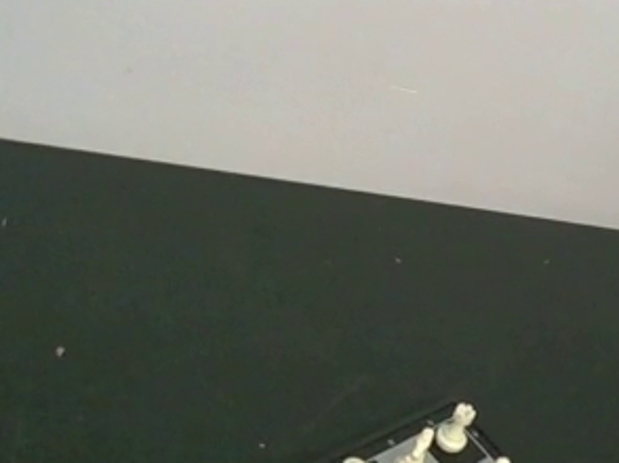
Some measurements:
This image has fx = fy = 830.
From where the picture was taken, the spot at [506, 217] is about 70.2 centimeters away.
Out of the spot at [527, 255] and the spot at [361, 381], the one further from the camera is the spot at [527, 255].
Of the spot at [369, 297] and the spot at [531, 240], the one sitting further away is the spot at [531, 240].
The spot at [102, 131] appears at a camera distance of 64.2 centimeters.
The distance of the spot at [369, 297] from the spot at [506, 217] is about 19.4 centimeters.
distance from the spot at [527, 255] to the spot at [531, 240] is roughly 2.5 centimeters
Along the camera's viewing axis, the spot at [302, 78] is 63.5 centimeters out.
